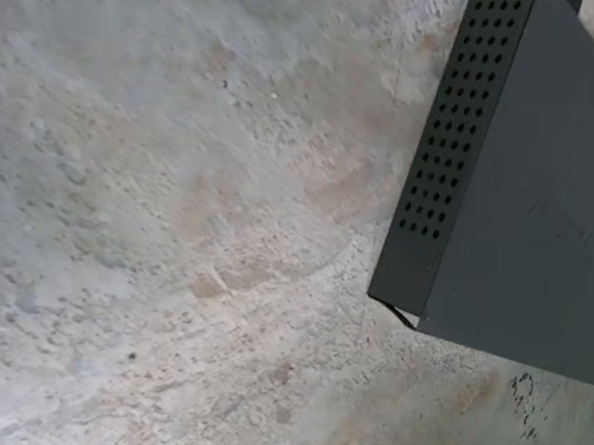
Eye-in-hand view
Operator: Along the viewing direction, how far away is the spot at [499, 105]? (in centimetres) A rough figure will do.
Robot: 16cm.
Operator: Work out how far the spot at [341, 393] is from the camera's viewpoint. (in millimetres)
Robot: 187mm.
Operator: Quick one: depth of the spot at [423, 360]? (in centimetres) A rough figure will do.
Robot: 21cm.
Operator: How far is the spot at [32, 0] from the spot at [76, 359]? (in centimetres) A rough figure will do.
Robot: 7cm.
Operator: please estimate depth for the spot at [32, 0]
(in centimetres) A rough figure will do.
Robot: 13cm.
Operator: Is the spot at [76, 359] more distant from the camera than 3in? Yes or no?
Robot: Yes.
